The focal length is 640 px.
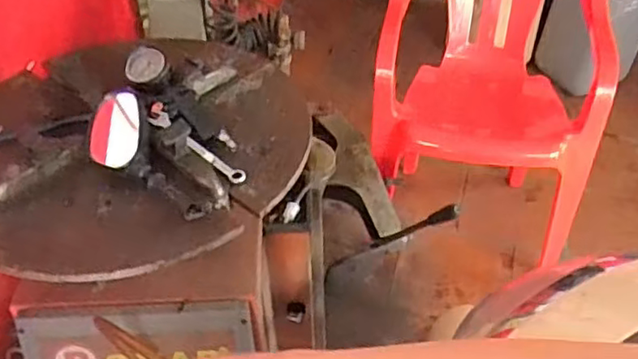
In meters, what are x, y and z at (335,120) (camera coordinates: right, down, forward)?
(0.040, -0.143, 1.539)

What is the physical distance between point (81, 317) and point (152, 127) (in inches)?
12.14

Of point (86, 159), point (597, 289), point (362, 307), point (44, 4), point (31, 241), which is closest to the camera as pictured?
point (597, 289)

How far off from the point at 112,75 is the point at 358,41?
1.52 m

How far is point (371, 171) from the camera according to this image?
1.44 meters

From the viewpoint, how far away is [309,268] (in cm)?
119.5

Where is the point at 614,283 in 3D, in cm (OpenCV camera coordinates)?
(16.9, 5.9, 36.3)

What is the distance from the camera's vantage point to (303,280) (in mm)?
1193

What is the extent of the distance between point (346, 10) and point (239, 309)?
71.74 inches

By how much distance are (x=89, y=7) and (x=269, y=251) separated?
0.77 meters

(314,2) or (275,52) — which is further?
(314,2)

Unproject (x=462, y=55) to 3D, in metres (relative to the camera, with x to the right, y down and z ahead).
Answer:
(0.382, -0.330, 1.693)

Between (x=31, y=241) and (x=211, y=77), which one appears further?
(x=211, y=77)

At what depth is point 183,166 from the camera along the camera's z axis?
836mm

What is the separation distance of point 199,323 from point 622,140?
1.62m

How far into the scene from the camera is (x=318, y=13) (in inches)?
101.37

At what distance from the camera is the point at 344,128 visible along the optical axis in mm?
1532

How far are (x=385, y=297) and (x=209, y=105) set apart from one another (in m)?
0.90

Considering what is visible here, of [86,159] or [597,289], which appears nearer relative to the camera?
[597,289]

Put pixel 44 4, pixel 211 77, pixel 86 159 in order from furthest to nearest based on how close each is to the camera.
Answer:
pixel 44 4 > pixel 211 77 > pixel 86 159

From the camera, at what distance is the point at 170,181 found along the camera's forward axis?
2.717 ft

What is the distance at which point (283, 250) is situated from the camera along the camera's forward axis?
1158mm

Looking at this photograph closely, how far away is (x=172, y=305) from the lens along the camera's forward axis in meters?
0.95
